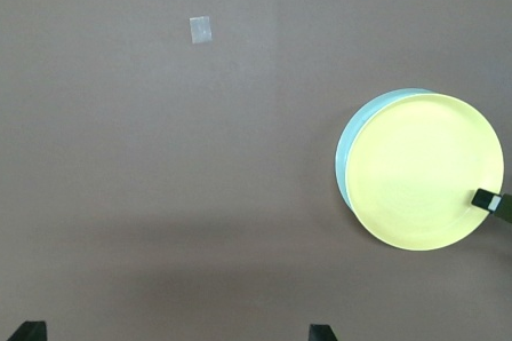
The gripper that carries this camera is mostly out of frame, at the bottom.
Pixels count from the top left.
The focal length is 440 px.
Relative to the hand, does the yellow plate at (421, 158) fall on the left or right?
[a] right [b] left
a
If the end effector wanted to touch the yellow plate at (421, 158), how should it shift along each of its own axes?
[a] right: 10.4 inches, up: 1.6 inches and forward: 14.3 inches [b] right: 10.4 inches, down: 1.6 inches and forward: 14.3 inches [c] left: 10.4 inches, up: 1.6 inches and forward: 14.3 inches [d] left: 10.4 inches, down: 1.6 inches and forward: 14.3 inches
a
